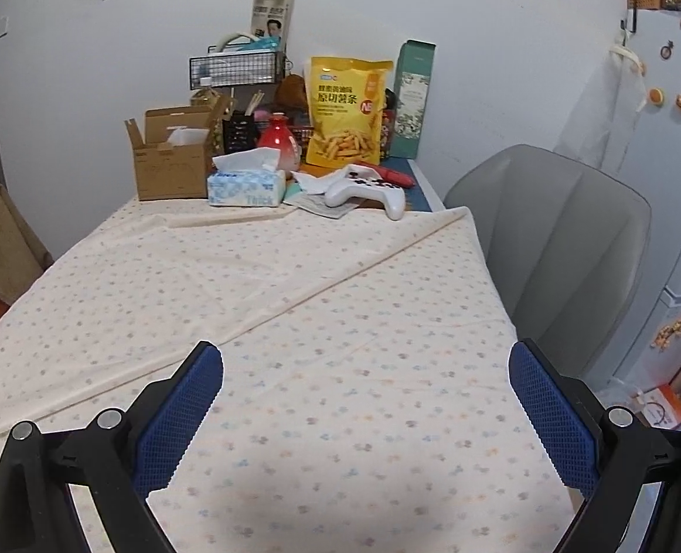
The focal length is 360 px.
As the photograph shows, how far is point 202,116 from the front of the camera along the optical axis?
2.116 ft

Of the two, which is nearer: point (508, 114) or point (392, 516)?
point (392, 516)

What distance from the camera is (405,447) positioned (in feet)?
0.939

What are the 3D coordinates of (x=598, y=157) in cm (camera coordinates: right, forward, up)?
(90.8, 98.4, 40.1)

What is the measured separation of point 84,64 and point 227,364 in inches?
50.60

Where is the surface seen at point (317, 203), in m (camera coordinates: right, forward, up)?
(-0.045, 0.678, 0.139)

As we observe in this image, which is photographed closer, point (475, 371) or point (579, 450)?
point (579, 450)

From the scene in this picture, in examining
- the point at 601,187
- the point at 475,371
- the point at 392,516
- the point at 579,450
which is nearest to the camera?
the point at 579,450

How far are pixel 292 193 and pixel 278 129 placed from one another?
163 mm

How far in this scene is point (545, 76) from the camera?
899 millimetres

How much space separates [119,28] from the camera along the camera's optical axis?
0.826m

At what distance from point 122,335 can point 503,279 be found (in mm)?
718

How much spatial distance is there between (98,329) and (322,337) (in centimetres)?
27.7

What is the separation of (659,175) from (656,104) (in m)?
0.230

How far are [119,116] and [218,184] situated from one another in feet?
2.534

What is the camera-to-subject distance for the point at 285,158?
74.4cm

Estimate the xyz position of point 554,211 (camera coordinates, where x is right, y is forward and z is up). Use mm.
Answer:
(438, 639, 126)

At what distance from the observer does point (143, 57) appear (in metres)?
0.894

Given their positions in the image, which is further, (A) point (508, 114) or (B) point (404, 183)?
(A) point (508, 114)

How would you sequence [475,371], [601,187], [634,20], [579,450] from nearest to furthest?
[579,450]
[475,371]
[601,187]
[634,20]

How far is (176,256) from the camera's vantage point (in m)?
0.502

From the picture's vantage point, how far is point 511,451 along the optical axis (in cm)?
27.5

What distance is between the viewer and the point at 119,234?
538mm
